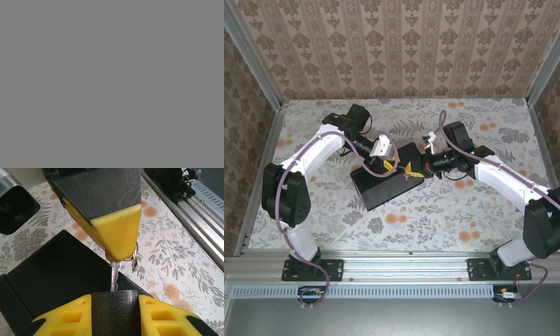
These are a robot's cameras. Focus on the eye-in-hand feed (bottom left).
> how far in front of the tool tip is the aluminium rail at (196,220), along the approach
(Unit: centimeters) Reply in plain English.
The gripper's remaining advance to be level with the aluminium rail at (196,220) is 28.3 centimeters.
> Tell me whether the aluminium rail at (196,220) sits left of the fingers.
No.
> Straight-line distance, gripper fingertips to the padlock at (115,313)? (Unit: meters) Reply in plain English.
Right now, the padlock at (115,313) is 0.013 meters from the gripper tips.
